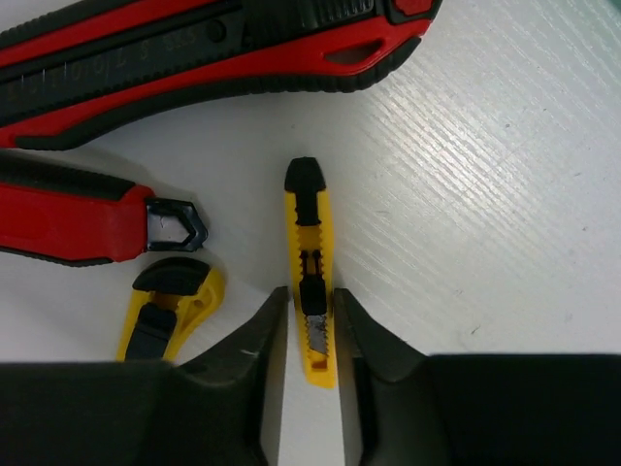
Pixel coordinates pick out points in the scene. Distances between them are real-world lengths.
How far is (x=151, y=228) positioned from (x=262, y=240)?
0.038 m

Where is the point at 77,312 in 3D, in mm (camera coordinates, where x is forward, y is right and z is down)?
(154, -97, 31)

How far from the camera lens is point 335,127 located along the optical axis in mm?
121

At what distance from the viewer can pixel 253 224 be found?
136mm

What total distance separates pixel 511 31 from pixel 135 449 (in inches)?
5.10

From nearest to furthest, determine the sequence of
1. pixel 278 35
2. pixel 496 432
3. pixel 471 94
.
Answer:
pixel 496 432, pixel 278 35, pixel 471 94

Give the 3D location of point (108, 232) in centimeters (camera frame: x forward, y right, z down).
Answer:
(12.3, -6.7, -0.1)

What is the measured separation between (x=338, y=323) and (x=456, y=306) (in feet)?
0.170

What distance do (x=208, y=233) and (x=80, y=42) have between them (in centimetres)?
6.7

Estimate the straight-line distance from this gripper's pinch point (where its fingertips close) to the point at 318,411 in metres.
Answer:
0.065

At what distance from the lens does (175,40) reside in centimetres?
9.7

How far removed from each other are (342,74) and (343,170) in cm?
3.4

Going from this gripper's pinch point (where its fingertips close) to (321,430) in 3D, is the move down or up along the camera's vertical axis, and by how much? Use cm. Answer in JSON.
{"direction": "down", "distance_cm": 7.0}

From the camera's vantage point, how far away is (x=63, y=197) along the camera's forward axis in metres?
0.119

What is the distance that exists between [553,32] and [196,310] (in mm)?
149

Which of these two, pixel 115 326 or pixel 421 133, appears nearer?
pixel 421 133

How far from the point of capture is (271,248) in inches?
5.51

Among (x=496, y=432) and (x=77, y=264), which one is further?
(x=77, y=264)

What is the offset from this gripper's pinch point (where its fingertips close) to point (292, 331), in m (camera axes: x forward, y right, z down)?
(0.008, -0.007, 0.016)

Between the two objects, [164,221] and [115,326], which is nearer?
[164,221]

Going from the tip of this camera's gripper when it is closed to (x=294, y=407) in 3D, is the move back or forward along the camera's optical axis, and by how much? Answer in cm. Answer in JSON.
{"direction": "forward", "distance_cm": 2.7}

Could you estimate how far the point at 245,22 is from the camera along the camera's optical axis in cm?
9.4

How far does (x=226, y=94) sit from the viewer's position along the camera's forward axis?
105 millimetres

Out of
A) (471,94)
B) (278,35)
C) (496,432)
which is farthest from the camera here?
(471,94)

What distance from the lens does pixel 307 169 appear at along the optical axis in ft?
0.403

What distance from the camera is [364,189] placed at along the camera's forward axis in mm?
130

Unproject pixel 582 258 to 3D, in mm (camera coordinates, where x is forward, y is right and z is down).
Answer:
(140, 99, 9)
